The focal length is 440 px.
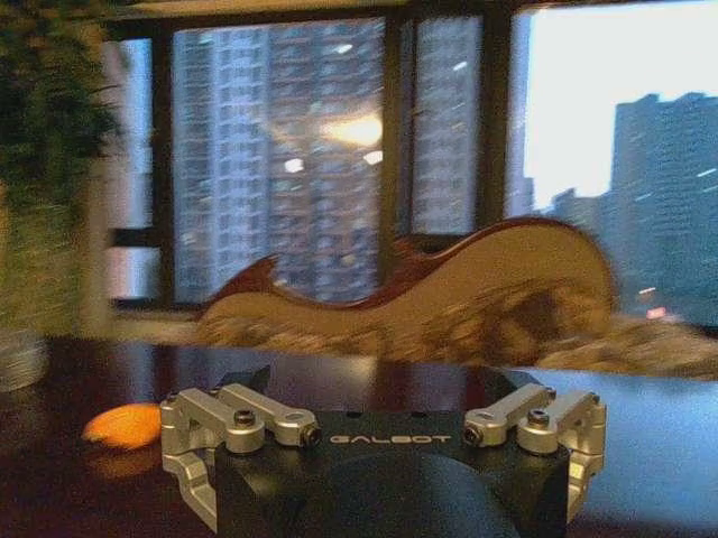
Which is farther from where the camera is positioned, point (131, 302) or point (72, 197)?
point (131, 302)

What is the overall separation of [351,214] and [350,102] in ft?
1.92

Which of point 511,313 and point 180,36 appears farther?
point 180,36

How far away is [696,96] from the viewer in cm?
208.4

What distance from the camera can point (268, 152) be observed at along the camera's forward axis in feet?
7.75

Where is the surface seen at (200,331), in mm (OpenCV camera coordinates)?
(-540, 212, 1519)

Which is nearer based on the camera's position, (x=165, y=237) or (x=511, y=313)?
(x=511, y=313)

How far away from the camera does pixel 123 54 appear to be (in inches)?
92.44

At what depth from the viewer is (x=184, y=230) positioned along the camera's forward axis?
8.003 ft

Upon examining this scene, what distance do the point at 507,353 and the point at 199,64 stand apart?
2.16 meters

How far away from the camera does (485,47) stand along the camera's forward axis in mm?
2160

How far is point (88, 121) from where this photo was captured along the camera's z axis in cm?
164.0

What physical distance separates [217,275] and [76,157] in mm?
928

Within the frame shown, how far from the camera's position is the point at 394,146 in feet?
7.47

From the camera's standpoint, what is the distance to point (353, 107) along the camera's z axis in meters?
2.29

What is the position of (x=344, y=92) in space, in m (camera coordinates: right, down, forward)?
(-0.056, -0.932, 2.291)

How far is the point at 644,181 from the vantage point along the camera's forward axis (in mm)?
2133

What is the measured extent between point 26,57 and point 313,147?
1.24 meters

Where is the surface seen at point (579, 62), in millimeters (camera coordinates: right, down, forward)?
(1093, -1019, 2133)

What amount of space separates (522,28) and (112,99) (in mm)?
2140

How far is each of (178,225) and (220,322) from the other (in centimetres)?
115.4
